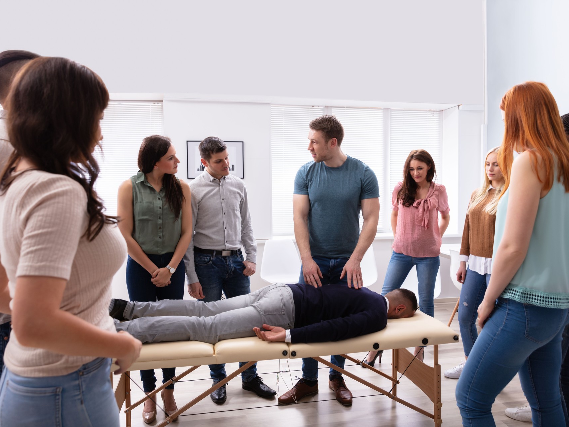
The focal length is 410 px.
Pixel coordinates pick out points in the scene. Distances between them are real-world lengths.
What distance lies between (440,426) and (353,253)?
102cm

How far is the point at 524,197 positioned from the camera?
1207 millimetres

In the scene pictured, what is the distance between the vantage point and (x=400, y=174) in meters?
4.85

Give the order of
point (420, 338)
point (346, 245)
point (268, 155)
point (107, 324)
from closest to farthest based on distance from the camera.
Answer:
point (107, 324) < point (420, 338) < point (346, 245) < point (268, 155)

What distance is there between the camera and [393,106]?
4667mm

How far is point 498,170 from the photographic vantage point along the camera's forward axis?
7.92 ft

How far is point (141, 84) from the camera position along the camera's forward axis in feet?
12.6

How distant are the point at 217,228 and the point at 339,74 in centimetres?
231

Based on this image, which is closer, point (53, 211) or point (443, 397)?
point (53, 211)

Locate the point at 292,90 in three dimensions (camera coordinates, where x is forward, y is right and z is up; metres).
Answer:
(4.10, 0.08, 1.21)

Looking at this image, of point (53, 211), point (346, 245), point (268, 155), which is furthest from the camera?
point (268, 155)

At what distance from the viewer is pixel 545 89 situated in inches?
50.2

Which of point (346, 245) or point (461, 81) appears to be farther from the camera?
point (461, 81)

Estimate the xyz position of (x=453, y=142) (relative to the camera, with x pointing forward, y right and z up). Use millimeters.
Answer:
(4703, 1941, 811)

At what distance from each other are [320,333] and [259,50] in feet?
9.42

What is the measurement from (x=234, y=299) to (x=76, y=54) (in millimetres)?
2745

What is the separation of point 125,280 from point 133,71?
1.99 meters

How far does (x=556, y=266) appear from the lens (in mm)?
1232

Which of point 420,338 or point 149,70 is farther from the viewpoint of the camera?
point 149,70

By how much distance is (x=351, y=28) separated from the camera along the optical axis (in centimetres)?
394

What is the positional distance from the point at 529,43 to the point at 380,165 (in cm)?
185

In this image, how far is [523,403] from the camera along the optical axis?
2.37 metres

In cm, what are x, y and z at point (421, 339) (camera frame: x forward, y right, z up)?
(201, 67, -62)
